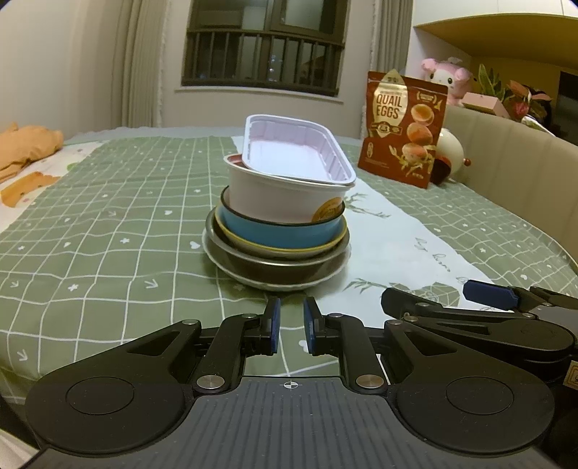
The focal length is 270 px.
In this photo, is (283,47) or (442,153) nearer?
(442,153)

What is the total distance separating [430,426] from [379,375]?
0.072 feet

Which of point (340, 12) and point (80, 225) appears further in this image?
point (340, 12)

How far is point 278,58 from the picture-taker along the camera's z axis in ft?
6.22

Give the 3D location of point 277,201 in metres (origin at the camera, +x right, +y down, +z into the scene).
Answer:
(-0.014, -0.033, 0.231)

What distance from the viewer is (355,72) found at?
1.95 meters

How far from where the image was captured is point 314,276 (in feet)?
0.85

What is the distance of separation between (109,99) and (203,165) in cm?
170.4

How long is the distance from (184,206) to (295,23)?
7.309ft

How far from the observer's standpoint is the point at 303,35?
179.8 centimetres

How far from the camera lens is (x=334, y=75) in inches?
79.27

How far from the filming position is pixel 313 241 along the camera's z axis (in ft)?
0.84

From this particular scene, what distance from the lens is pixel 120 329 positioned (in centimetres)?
19.8

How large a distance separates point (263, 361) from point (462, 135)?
1095mm

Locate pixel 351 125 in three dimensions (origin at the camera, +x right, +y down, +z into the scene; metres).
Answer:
(0.510, -1.013, 2.213)

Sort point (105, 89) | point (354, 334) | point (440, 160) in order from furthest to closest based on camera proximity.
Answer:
point (105, 89) > point (440, 160) > point (354, 334)

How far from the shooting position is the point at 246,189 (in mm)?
232

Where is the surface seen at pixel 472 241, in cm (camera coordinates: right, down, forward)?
(35.4, 0.3, 45.3)

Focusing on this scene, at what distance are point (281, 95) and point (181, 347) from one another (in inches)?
91.28

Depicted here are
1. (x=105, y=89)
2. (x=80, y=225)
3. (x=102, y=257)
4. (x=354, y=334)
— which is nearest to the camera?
(x=354, y=334)

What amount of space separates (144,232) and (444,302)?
0.40 meters

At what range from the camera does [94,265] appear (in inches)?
10.21

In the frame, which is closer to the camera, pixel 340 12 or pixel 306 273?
pixel 306 273
